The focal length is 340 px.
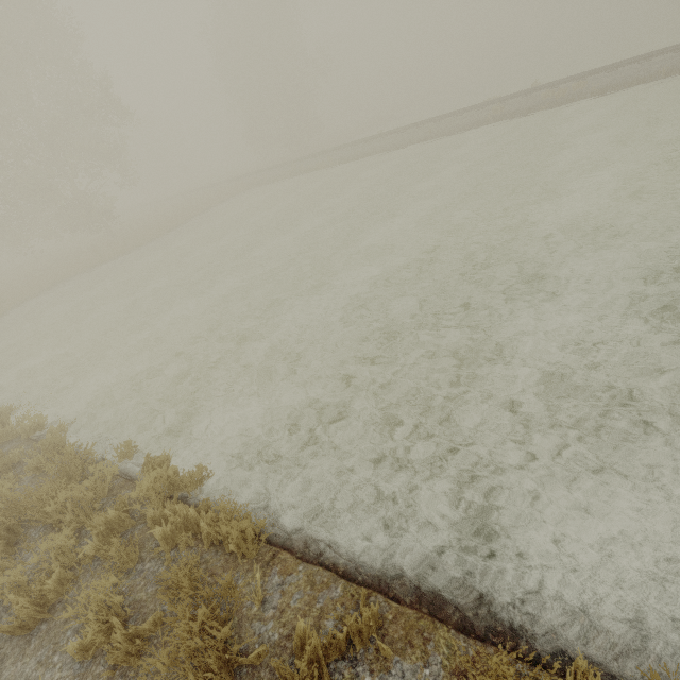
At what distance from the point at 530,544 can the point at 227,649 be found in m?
2.91

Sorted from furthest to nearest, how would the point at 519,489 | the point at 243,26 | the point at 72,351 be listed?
1. the point at 243,26
2. the point at 72,351
3. the point at 519,489

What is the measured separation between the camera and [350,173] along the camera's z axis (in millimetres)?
25328

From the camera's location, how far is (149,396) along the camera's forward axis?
25.9 feet

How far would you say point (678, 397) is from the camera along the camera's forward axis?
162 inches

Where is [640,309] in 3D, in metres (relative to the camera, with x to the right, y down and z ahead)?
(4.85, -0.49, 5.50)

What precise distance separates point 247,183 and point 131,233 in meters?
12.2

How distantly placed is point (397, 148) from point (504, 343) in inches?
945

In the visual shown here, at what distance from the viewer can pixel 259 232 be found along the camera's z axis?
1806cm

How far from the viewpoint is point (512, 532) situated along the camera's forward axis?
3.44 m

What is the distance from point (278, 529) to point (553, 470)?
3.23 metres

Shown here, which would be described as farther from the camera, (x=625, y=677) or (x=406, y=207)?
(x=406, y=207)

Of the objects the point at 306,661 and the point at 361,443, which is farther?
the point at 361,443

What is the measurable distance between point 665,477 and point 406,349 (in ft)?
12.5

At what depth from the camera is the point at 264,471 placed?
5035 millimetres

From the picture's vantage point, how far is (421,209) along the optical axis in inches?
520

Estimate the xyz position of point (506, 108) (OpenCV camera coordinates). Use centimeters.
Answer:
(1044, -1451, 2134)

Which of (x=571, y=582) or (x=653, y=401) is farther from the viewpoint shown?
(x=653, y=401)

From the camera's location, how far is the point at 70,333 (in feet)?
44.5

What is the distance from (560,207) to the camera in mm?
9594

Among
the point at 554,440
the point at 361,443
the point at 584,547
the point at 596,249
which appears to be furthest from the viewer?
the point at 596,249
